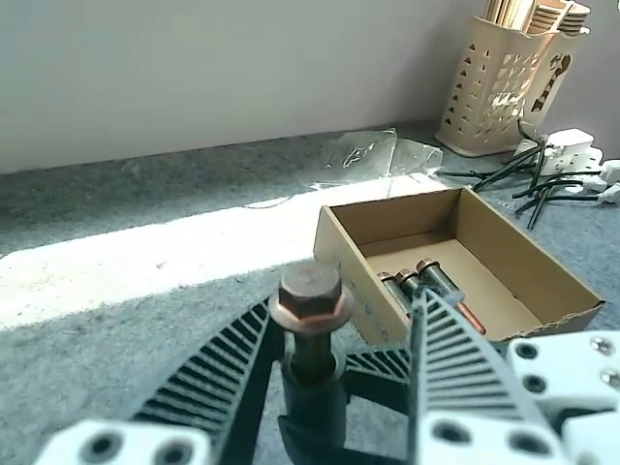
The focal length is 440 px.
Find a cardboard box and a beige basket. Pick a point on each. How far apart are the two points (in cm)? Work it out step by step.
Cardboard box: pixel (521, 294), depth ≈ 36.3 cm
Beige basket: pixel (502, 58), depth ≈ 50.7 cm
Difference across the image ≈ 25.7 cm
Depth difference = 50.7 - 36.3 = 14.4 cm
Total distance = sqrt(difference across the image^2 + depth difference^2) = sqrt(25.7^2 + 14.4^2) = 29.5 cm
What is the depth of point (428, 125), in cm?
64.6
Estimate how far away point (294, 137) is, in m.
0.559
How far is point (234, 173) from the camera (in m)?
0.471
